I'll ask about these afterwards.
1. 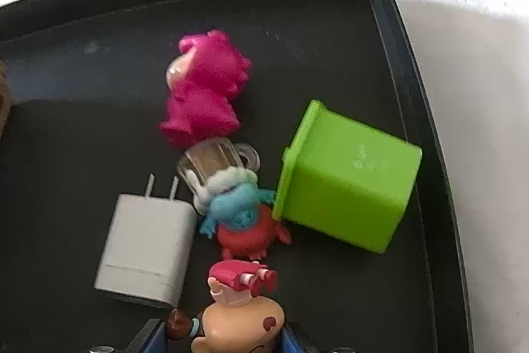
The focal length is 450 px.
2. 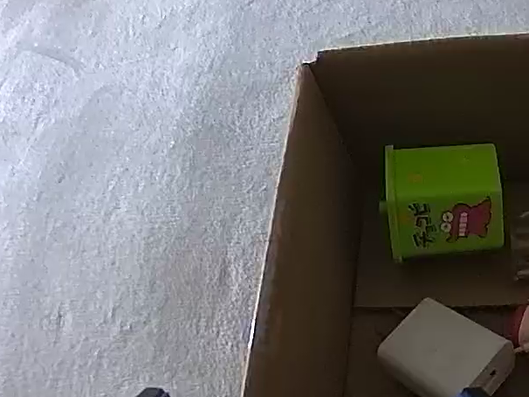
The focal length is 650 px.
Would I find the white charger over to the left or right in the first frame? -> Left
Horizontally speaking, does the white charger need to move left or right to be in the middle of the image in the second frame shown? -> Left
